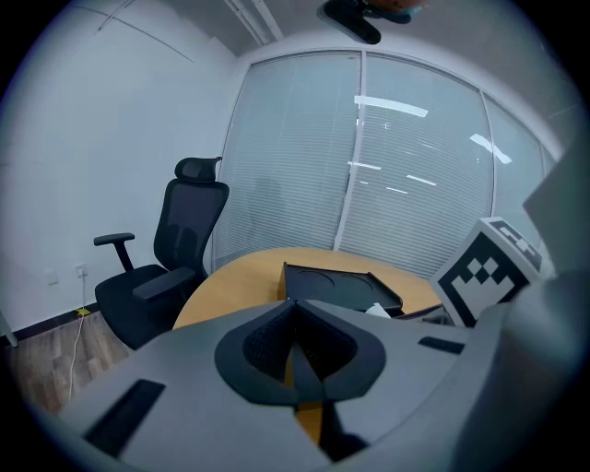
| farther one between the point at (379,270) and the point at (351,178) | point at (351,178) |
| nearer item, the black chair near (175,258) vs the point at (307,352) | point at (307,352) |
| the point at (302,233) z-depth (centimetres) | 92.1 |
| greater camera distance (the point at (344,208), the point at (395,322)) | point at (344,208) |
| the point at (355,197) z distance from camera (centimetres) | 77.5 |
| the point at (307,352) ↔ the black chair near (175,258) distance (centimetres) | 88.7 |
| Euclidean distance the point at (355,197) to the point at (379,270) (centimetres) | 43.2 |
